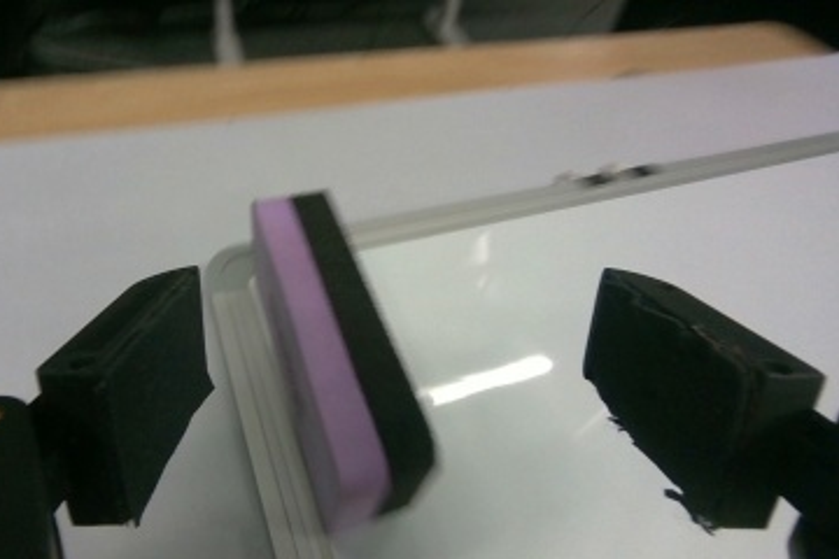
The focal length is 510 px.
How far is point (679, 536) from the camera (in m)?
0.169
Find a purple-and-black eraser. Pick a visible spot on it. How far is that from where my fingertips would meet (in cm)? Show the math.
Where the fingertips would meet: at (392, 313), depth ≈ 11.4 cm
Purple-and-black eraser: at (341, 373), depth ≈ 14.0 cm
Forward = object depth − fingertip depth = 14.0 − 11.4 = 2.6 cm
Right of the fingertips ≈ -1.2 cm
Down from the fingertips ≈ 1.8 cm
Straight-line distance = √(forward² + right² + down²) = √(2.6² + (-1.2)² + 1.8²) = 3.4 cm
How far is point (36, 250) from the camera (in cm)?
23.1
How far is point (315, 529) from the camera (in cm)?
15.9
